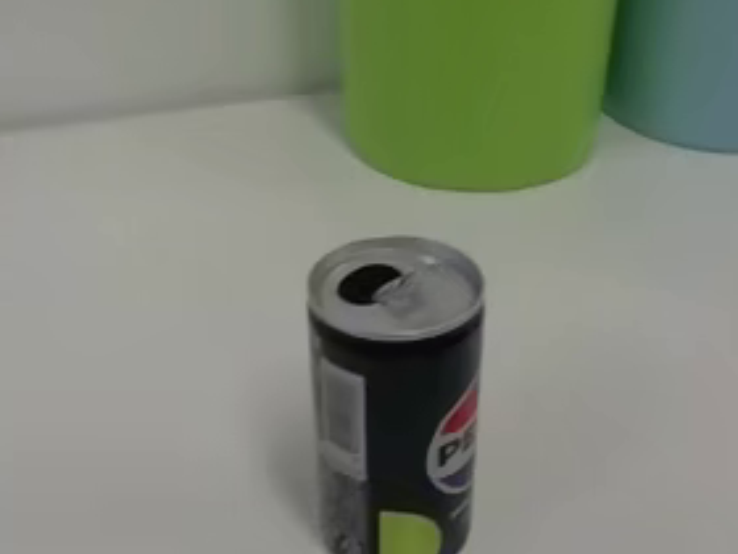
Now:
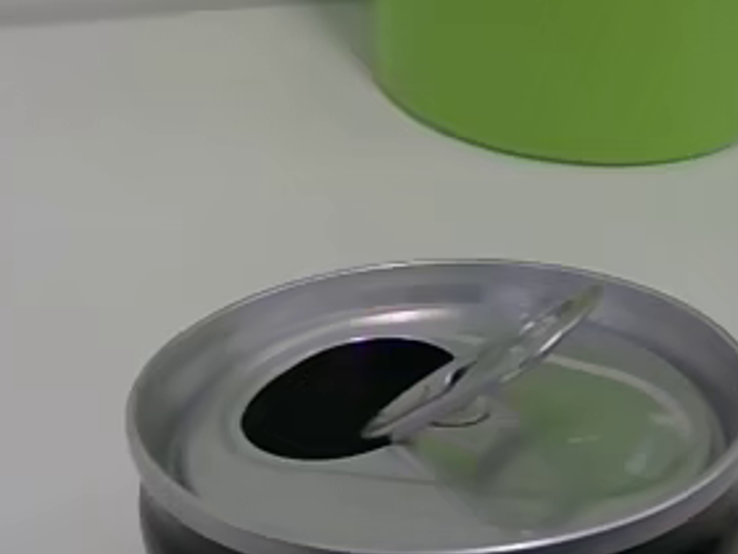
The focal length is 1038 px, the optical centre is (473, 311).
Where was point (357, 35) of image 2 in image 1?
[333, 114]
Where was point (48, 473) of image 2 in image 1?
[202, 352]
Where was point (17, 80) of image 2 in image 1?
[127, 153]
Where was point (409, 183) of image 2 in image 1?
[372, 205]
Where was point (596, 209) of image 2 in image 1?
[481, 215]
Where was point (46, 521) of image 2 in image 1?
[206, 371]
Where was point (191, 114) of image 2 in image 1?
[237, 170]
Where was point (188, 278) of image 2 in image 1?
[254, 261]
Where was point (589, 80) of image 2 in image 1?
[473, 141]
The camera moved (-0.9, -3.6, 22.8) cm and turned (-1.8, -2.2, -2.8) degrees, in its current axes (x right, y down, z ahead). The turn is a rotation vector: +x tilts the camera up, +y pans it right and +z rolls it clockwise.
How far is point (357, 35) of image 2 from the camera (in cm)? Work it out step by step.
Same point in image 1: (333, 114)
Lens distortion: small
With the camera's turn undone = (333, 114) rotated by (1.8, 2.2, 2.8) degrees = (383, 75)
Parallax in y = 75 − 35 = 40 px
Pixels from centre = 75 − 311 = -236 px
Depth = (focal length × move down − pixels from centre × move ahead) / parallax = (1038 × (-3.6) − (-236) × 22.8) / 40 = (-3736.8 − (-5380.8)) / 40 = 1644 / 40 = 41.1 cm
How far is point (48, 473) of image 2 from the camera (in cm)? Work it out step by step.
Same point in image 1: (202, 352)
Lens distortion: small
With the camera's turn undone = (202, 352) rotated by (1.8, 2.2, 2.8) degrees = (243, 307)
Parallax in x = 243 − 48 = 195 px
Pixels from centre = 243 − 473 = -230 px
Depth = (focal length × move right − pixels from centre × move ahead) / parallax = (1038 × (-0.9) − (-230) × 22.8) / 195 = (-934.2 − (-5244)) / 195 = 4309.8 / 195 = 22.1 cm
